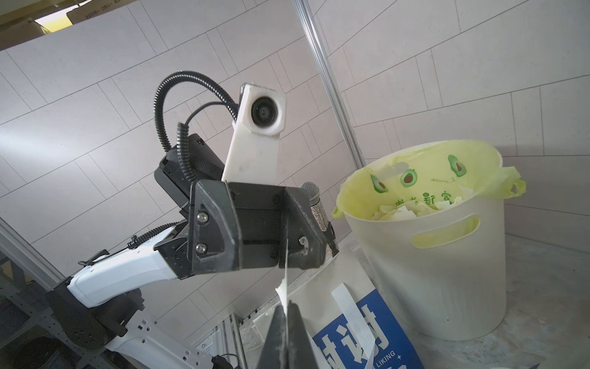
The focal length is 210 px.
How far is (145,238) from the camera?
1.015ft

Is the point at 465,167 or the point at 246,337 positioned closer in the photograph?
the point at 465,167

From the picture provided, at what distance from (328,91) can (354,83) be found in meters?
0.12

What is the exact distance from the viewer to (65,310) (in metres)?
0.31

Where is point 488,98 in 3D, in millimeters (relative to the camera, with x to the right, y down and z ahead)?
(412, -185, 420)

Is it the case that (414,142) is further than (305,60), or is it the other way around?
(305,60)

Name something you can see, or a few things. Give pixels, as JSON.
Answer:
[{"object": "torn white scraps", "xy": [406, 212]}]

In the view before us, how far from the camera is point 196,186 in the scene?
166 millimetres

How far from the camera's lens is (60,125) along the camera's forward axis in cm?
54.7

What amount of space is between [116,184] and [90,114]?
184 mm

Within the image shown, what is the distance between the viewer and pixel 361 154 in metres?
0.83

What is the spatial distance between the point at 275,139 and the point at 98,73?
0.66m

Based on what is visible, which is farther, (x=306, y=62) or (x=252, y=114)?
(x=306, y=62)

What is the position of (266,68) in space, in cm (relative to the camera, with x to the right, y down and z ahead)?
(-6.8, -40.4, 70.4)

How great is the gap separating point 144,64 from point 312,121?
0.55 m

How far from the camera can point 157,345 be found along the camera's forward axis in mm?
400

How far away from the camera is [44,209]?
22.07 inches

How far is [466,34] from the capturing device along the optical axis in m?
0.40
